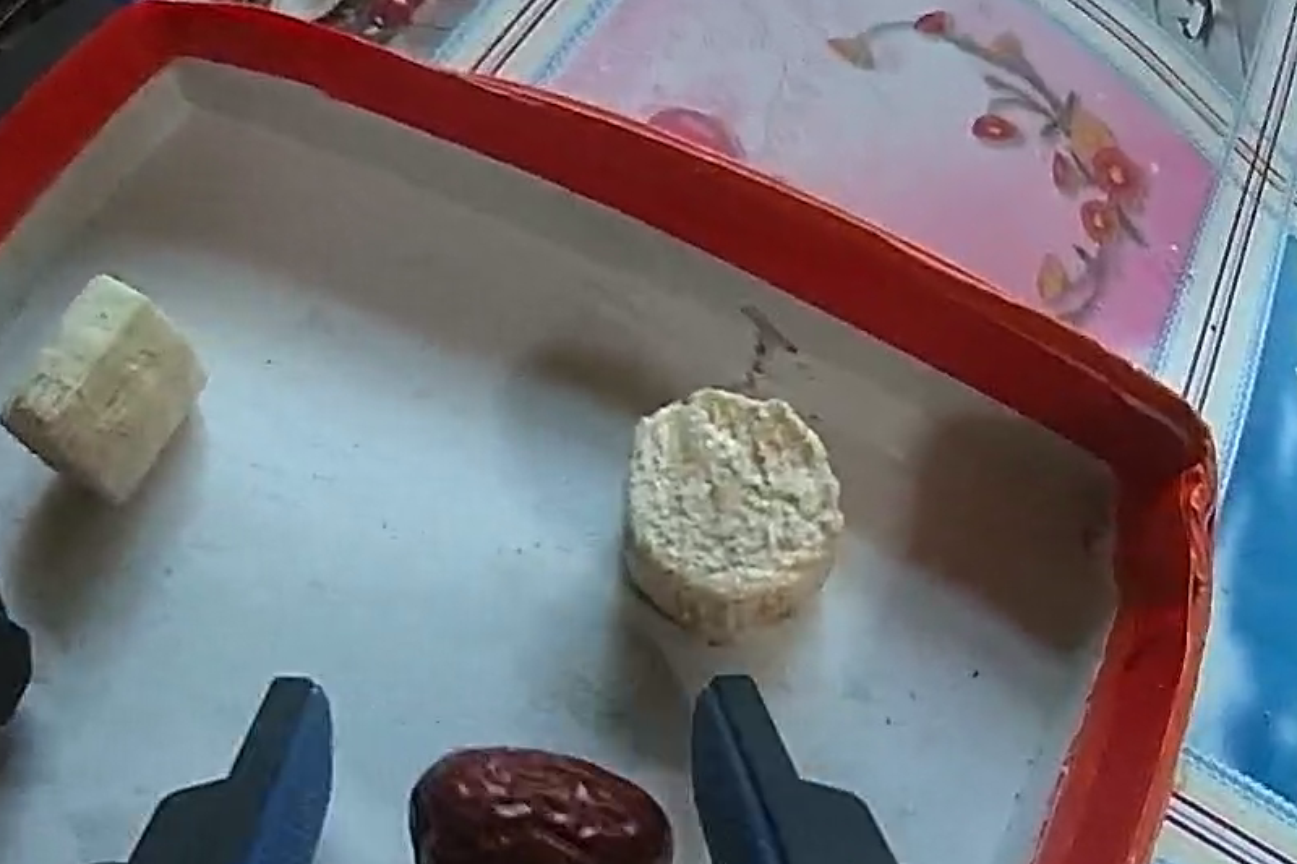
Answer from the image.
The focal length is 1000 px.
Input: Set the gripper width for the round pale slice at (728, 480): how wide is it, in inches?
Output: 1.1 inches
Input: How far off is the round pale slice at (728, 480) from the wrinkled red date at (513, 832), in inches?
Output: 2.0 inches
